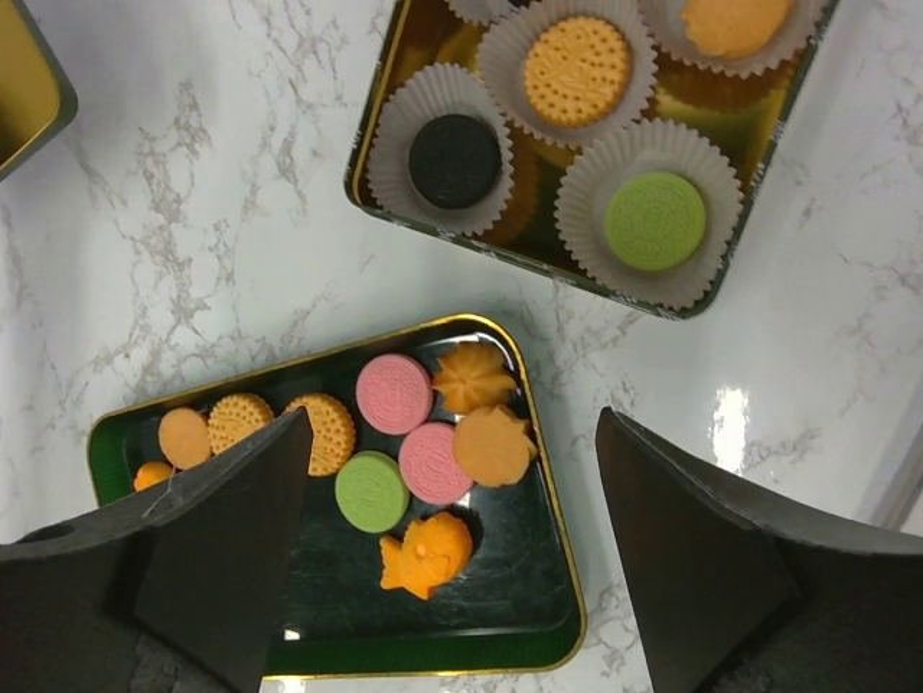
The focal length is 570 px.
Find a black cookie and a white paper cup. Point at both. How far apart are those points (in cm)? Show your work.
Black cookie: at (453, 162), depth ≈ 28.0 cm
White paper cup: at (440, 90), depth ≈ 27.3 cm
Gap in the image plane ≈ 3.4 cm
Depth gap = 28.0 - 27.3 = 0.7 cm
Distance = √(gap in the image plane² + depth gap²) = √(3.4² + 0.7²) = 3.5 cm
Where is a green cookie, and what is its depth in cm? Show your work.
Pixel: (655, 215)
Opposite edges: (604, 221), (705, 221)
Apparent size = 705 - 604 = 101 px
Physical size ≈ 4.3 cm
Distance = focal length × physical size / apparent size = 570 × 4.3 / 101 = 24.3 cm
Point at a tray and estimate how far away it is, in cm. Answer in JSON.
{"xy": [514, 617], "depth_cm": 30.1}
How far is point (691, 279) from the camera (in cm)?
24.2
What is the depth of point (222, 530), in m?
0.095
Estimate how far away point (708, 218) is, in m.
0.245
